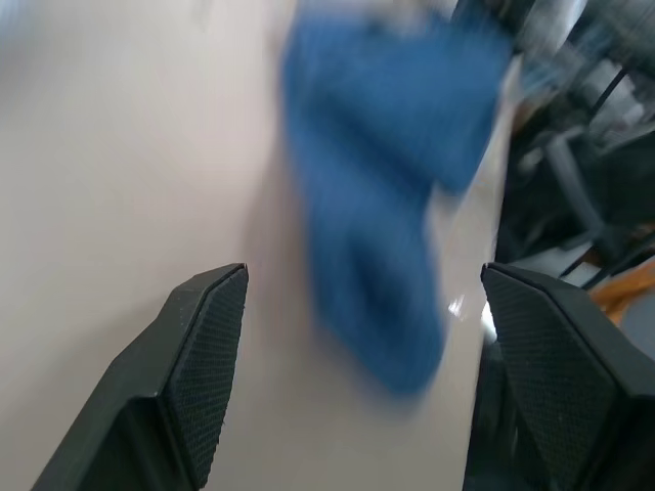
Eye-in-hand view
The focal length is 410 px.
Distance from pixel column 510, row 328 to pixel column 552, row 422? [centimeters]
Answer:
about 2.3 cm
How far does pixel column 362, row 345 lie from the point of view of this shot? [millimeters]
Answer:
about 126 mm
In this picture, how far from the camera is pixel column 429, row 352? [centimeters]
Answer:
about 14.3 cm
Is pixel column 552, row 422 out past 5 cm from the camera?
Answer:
yes
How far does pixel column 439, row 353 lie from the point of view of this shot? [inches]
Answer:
about 5.8 in
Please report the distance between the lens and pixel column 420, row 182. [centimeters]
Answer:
about 17.7 cm
